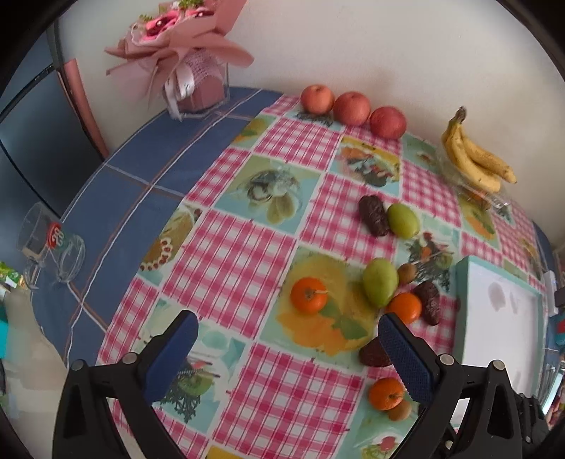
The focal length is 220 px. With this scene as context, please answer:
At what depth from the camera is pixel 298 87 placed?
0.411 m

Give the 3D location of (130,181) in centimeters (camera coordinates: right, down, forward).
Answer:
(-26.8, -11.5, 28.9)

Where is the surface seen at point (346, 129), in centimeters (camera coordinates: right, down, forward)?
(11.7, -22.9, 36.4)

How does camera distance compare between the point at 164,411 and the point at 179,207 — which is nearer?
the point at 164,411

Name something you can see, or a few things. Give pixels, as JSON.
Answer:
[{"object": "clear glass mug", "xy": [53, 244]}]

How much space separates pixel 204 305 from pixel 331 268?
0.143 metres

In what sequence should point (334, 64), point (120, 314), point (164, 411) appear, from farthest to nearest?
point (334, 64) → point (120, 314) → point (164, 411)

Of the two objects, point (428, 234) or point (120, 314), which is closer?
point (120, 314)

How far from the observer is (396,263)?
0.243 metres

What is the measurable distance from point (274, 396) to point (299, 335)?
0.221ft

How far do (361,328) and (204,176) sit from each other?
0.947ft

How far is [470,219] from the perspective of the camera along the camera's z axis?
27.6cm

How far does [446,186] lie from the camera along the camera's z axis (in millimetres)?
315

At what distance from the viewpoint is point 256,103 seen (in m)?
0.401

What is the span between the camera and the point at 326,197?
281 mm

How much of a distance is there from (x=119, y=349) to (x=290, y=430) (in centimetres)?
20.6

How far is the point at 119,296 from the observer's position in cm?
20.5

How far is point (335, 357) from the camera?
19.3 cm
